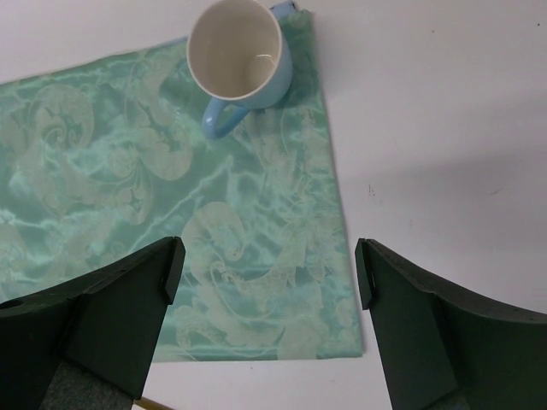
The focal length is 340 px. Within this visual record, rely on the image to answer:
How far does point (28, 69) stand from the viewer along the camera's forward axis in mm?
424

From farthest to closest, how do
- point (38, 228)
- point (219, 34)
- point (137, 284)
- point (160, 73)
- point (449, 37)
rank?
point (38, 228) → point (160, 73) → point (449, 37) → point (219, 34) → point (137, 284)

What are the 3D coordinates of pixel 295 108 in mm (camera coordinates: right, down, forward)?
(15, -101, 362)

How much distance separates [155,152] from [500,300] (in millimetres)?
413

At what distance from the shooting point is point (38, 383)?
0.220 feet

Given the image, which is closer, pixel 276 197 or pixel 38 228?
pixel 276 197

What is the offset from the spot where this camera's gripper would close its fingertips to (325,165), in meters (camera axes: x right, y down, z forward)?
(0.053, -0.059, 0.213)

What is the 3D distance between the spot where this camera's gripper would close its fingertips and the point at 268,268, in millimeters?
245

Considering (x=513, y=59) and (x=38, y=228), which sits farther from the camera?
(x=38, y=228)

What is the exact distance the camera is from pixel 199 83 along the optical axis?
10.87 inches

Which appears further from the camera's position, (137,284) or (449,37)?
(449,37)

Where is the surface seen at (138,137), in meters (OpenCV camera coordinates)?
(-0.173, -0.078, 0.404)

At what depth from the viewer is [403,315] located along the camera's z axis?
9.8 cm

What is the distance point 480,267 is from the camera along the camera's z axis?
34.2 centimetres

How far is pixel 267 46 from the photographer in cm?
34.3

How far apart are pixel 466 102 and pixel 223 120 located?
0.803 feet

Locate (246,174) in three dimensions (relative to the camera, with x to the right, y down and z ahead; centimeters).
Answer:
(-3.9, -3.2, 38.1)

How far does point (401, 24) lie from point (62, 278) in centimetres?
51.6

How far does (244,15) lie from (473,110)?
23.5cm

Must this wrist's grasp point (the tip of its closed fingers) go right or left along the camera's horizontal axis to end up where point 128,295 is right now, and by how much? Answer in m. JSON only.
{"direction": "left", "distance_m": 0.042}

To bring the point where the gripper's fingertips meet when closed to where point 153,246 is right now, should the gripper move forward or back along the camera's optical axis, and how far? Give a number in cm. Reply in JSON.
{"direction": "back", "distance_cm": 1.9}

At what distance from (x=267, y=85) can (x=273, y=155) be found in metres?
0.108

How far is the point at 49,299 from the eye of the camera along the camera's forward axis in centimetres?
8.0

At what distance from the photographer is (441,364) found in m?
0.075

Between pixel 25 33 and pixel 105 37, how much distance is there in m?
0.116

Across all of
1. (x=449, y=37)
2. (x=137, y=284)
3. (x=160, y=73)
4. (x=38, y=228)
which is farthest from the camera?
(x=38, y=228)

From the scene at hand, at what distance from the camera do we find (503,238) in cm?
33.5
